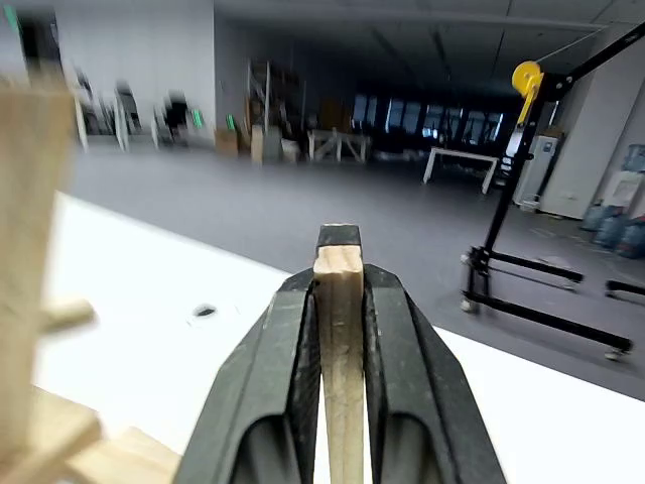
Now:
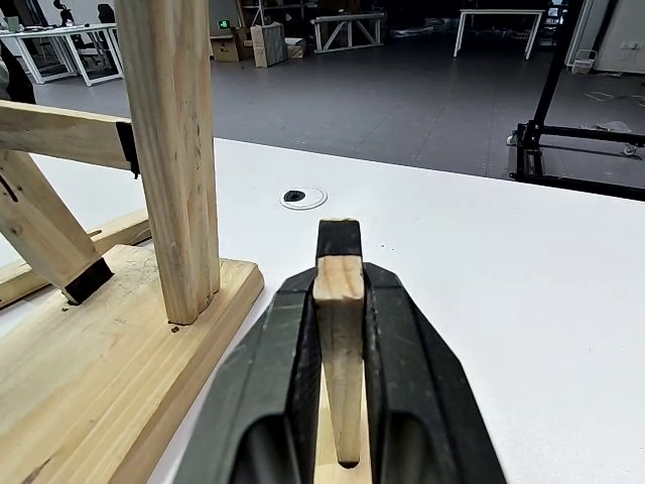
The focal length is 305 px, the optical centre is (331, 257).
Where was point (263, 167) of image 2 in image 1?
[191, 274]
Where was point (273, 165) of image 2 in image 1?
[202, 273]
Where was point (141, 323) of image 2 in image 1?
out of view
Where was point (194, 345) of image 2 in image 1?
out of view
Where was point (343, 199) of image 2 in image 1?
hidden
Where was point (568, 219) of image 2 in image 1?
hidden
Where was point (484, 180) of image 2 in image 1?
hidden
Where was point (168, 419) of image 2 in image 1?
out of view
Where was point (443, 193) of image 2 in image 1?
hidden
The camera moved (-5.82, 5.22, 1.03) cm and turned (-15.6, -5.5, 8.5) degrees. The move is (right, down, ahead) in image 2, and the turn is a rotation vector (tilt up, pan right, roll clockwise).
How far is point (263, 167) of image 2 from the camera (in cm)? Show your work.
In image 1: (191, 274)
Lens distortion: small
Corrected for the turn = (191, 274) rotated by (15.6, 5.5, -8.5) degrees = (221, 209)
Shift in x = 221 - 263 = -42 px
Pixels from centre = 221 - 331 = -110 px
Depth = (focal length × move right - pixels from centre × move ahead) / shift = (305 × (-5.82) - (-110) × 1.03) / (-42) = (-1775.1 - (-113.3)) / (-42) = -1661.8 / (-42) = 39.6 cm
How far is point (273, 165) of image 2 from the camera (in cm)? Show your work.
In image 1: (202, 273)
Lens distortion: small
Corrected for the turn = (202, 273) rotated by (15.6, 5.5, -8.5) degrees = (231, 207)
Shift in x = 231 - 273 = -42 px
Pixels from centre = 231 - 331 = -100 px
Depth = (focal length × move right - pixels from centre × move ahead) / shift = (305 × (-5.82) - (-100) × 1.03) / (-42) = (-1775.1 - (-103)) / (-42) = -1672.1 / (-42) = 39.8 cm
